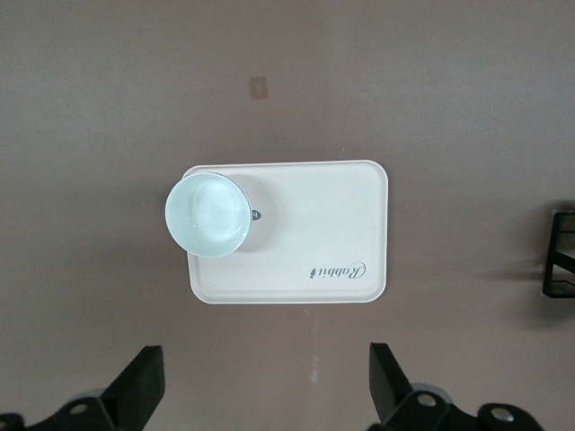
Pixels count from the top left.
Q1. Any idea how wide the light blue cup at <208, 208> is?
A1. 12.0 centimetres.

